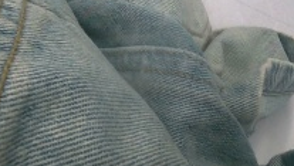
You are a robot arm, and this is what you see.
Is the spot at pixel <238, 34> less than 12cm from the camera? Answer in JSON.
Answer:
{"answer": false}
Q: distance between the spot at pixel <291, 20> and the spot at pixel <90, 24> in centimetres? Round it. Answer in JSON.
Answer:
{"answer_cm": 18}
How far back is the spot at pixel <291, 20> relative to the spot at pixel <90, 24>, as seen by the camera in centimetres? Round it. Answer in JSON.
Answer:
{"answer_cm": 12}
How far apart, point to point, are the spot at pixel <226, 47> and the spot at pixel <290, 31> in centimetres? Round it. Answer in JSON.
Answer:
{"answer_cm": 9}
